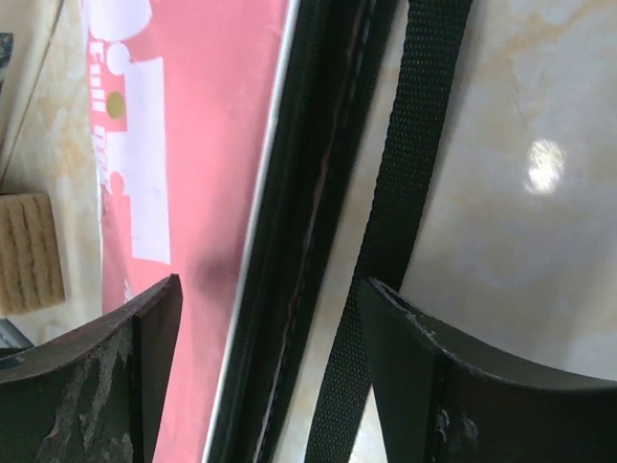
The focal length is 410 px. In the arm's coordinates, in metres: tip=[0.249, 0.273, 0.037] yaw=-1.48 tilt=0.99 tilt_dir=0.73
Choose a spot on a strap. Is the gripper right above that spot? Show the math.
Strap: at (441, 0)
Where the gripper would land: (279, 285)
Offset right in the picture ≈ 0.050 m
Offset up in the picture ≈ 0.092 m
Picture right, in the arm's axes = (cos(yaw), sin(yaw)) = (cos(-1.48), sin(-1.48)) = (0.091, -0.996)
Picture up, in the arm's axes = (-sin(yaw), cos(yaw)) = (0.996, 0.091)
Move = offset right × picture right + offset up × picture up = 0.050 × (0.091, -0.996) + 0.092 × (0.996, 0.091) = (0.096, -0.041) m
New position = tip + move = (0.249, 0.273) + (0.096, -0.041) = (0.345, 0.232) m
Length of the move = √(0.096² + (-0.041)²) = 0.104 m
Lined up (within 0.02 m)? 0.104 ≥ 0.02, so no
